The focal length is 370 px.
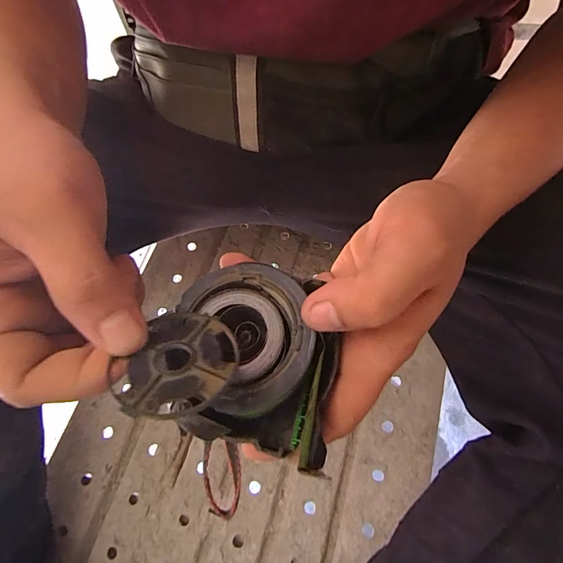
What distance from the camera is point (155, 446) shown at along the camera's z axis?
0.411 m

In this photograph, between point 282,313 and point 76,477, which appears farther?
point 76,477

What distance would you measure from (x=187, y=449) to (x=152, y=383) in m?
0.326

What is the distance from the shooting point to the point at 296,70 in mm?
256

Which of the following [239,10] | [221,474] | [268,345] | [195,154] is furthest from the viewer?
[221,474]

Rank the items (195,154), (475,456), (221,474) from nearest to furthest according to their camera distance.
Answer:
(475,456) < (195,154) < (221,474)

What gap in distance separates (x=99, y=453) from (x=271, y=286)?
375 millimetres

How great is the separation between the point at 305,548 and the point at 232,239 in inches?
14.52

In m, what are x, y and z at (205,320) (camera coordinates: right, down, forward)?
(-0.032, 0.016, 0.153)

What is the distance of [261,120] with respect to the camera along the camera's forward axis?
0.283m

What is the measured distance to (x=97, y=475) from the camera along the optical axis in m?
0.409

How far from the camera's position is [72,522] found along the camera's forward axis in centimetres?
39.3

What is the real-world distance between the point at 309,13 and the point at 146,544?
0.482 meters

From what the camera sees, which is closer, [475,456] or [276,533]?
[475,456]

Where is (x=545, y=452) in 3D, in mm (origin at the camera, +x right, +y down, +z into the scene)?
(171, 111, 237)

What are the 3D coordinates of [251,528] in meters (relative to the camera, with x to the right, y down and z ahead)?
(-0.030, 0.252, 0.374)

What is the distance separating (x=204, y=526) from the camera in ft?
1.248

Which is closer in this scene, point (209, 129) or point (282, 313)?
point (282, 313)

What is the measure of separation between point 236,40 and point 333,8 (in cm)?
6.6

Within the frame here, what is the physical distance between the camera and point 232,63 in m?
0.259

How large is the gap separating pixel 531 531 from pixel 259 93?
1.114ft

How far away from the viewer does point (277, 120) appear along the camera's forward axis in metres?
0.283

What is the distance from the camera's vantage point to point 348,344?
0.546ft
